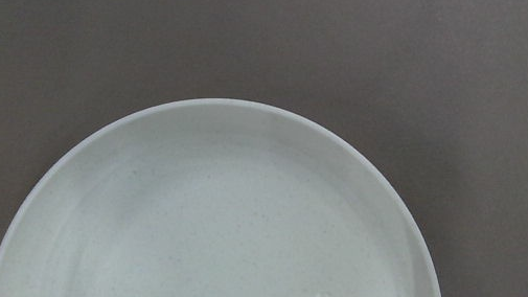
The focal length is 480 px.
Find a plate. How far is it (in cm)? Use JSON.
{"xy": [157, 259], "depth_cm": 23.4}
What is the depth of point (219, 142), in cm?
23.2
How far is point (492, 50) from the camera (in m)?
0.238
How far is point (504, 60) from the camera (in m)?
0.237
